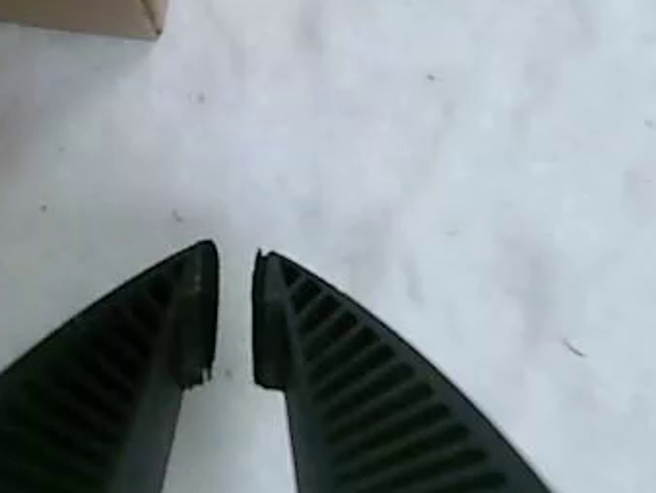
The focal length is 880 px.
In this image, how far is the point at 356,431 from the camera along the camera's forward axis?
10.3 cm

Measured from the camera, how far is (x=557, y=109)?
17.6 centimetres

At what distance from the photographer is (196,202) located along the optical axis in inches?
6.37

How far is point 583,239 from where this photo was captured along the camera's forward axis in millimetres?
178

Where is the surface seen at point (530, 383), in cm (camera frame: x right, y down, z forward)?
(3.8, 2.6, 17.5)

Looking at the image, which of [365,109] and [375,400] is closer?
[375,400]

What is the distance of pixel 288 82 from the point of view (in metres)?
0.171

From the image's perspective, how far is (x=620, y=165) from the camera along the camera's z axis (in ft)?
0.587

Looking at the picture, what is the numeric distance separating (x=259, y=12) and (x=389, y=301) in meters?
0.062

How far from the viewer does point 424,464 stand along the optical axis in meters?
0.099

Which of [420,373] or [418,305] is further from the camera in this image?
[418,305]

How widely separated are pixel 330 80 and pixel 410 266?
3.9 centimetres

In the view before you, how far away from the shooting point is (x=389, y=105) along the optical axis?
0.174 m

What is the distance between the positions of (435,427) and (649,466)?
8.5cm

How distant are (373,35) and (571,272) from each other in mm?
60

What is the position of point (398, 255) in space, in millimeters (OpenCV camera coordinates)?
(14, 2, 172)

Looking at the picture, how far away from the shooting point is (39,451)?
0.315 feet

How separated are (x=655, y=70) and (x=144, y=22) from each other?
0.333ft

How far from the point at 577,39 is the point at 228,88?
0.071m

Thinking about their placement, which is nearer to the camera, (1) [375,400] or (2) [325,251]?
(1) [375,400]

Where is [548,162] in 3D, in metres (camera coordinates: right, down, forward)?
(0.043, -0.017, 0.177)
